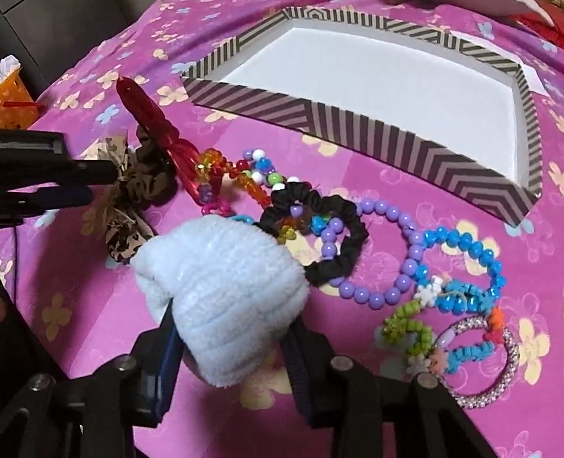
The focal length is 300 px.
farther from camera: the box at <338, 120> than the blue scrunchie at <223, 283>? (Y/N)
Y

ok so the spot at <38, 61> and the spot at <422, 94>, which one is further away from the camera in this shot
the spot at <38, 61>

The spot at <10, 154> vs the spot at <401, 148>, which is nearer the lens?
the spot at <10, 154>

